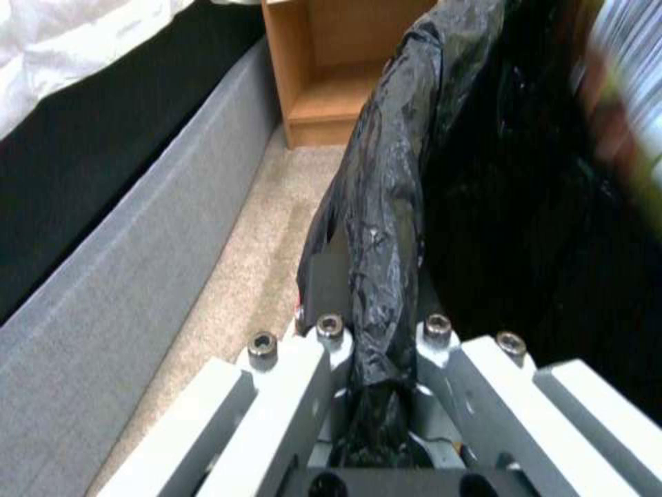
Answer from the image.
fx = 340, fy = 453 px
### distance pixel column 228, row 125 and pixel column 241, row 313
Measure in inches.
13.1

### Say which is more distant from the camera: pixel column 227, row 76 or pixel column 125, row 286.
pixel column 227, row 76

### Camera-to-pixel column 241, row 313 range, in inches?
24.1

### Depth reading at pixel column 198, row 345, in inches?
22.6

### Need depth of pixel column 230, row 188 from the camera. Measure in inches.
29.5

